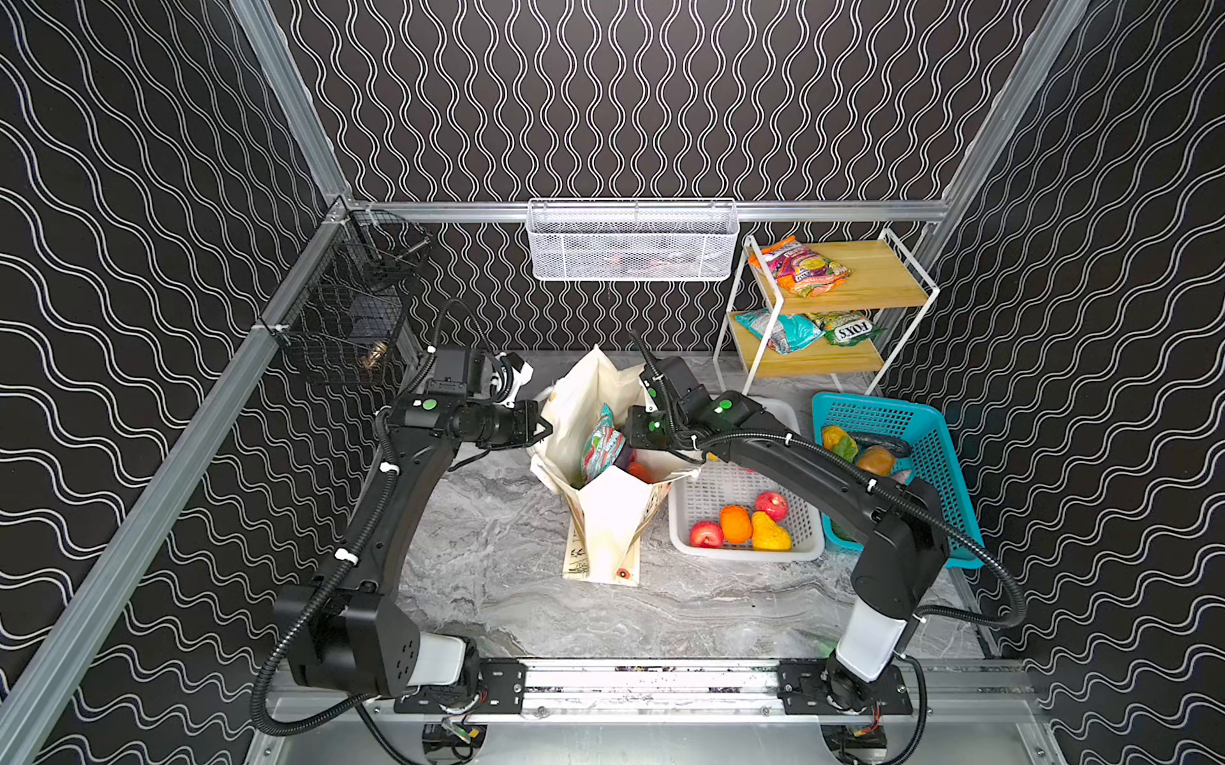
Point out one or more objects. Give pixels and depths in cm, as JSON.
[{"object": "yellow pear", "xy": [767, 535], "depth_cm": 86.0}, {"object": "aluminium base rail", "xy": [505, 687], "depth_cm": 76.0}, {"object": "orange snack bag", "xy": [797, 268], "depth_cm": 85.5}, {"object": "orange crinkled fruit", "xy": [736, 519], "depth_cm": 88.2}, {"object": "green white snack bag", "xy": [839, 327], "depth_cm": 101.3}]
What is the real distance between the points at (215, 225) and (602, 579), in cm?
79.8
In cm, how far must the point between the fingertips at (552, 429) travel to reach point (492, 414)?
14.3
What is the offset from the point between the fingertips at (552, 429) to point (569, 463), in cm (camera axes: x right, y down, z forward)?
1.5, 7.2, 13.1
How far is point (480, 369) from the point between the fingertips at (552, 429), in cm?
18.3
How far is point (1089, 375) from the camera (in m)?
0.66
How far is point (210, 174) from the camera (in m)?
0.64
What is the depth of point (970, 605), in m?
0.89
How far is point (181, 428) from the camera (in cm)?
59.6
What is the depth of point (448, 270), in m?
1.09
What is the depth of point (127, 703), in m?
0.53
